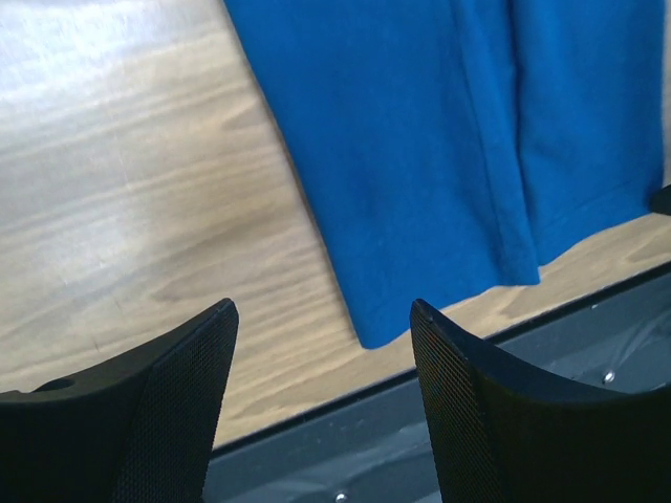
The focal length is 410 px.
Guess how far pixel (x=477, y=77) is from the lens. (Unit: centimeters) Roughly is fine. About 20cm.
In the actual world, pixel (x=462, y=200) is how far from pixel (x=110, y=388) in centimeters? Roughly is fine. About 20cm.
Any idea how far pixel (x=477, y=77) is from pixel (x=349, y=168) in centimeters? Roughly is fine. About 8cm.
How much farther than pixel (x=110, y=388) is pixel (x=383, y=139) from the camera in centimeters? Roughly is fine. About 14cm.
